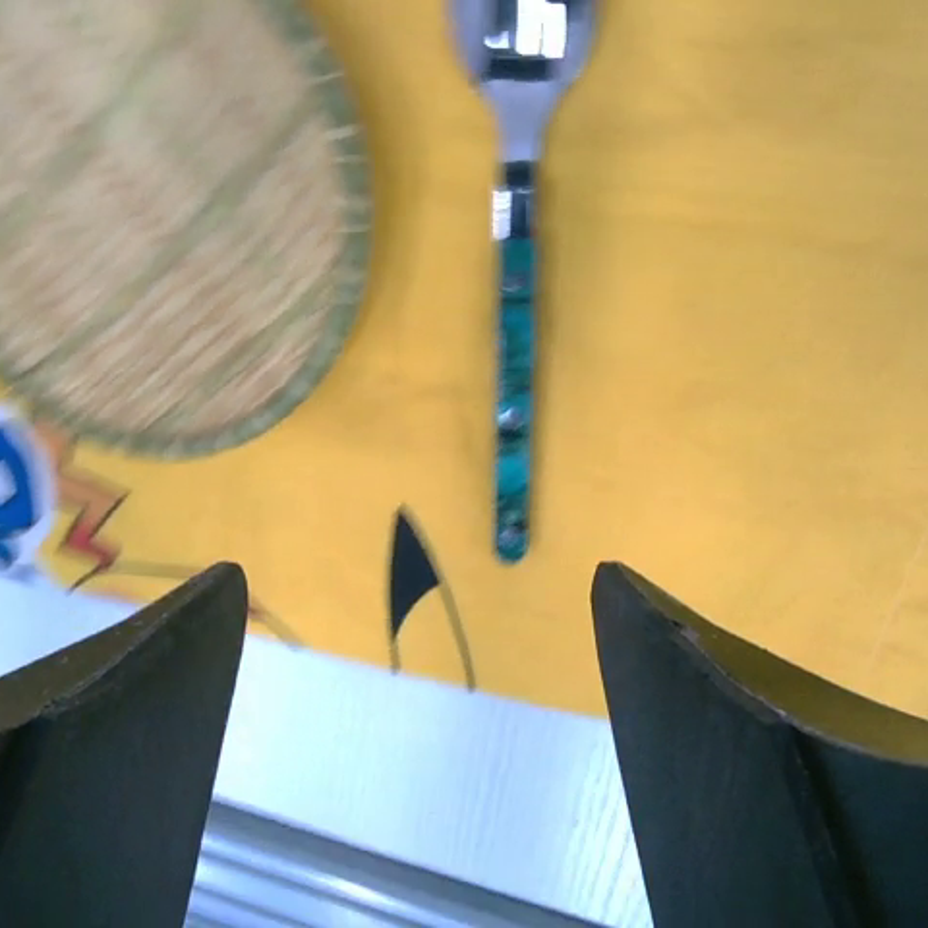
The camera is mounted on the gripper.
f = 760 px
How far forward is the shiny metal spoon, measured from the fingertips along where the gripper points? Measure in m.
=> 0.148 m
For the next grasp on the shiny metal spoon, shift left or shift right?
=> right
